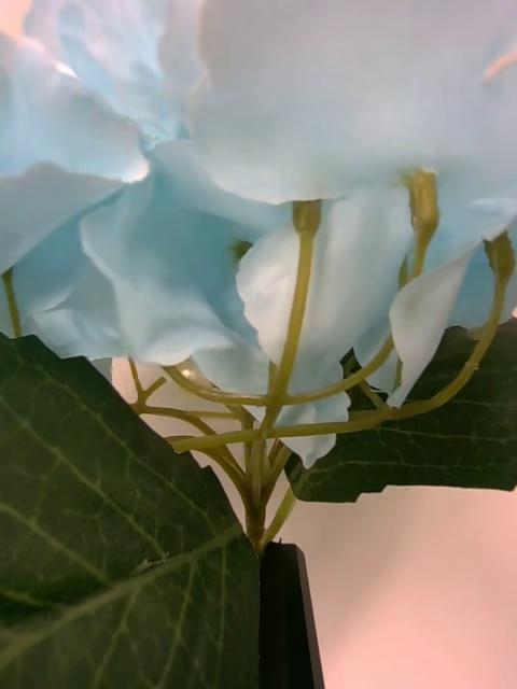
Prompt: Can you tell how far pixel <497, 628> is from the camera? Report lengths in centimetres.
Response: Approximately 19.9 centimetres.

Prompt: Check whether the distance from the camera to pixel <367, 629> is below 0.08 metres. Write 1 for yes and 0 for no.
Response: 0

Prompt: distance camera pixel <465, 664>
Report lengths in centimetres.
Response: Approximately 19.6 centimetres.

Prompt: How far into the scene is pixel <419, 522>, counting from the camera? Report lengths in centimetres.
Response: Approximately 19.8 centimetres.

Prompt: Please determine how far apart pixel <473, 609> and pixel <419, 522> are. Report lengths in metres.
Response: Approximately 0.050 metres.

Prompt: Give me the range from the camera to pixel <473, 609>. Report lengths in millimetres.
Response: Approximately 199 millimetres.

